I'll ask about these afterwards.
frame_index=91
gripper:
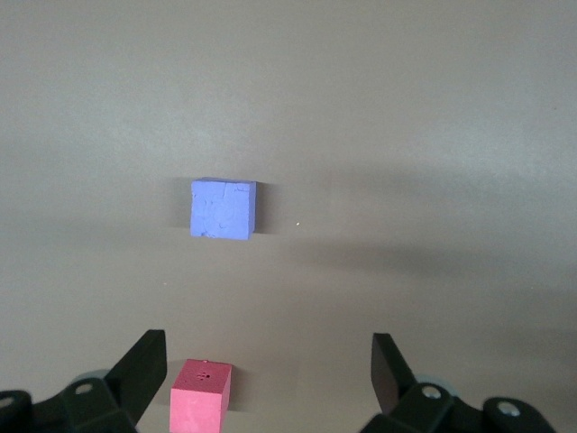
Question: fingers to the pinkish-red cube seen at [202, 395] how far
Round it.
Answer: Roughly 11 inches

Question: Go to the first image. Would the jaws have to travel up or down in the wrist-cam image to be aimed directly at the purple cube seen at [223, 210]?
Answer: Up

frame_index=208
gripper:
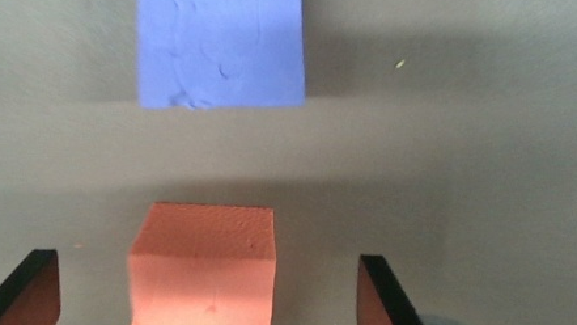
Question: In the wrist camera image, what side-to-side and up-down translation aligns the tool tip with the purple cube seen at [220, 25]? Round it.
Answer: 0 inches to the right, then 3 inches up

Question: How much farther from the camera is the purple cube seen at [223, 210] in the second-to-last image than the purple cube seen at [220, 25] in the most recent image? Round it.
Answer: 7 inches

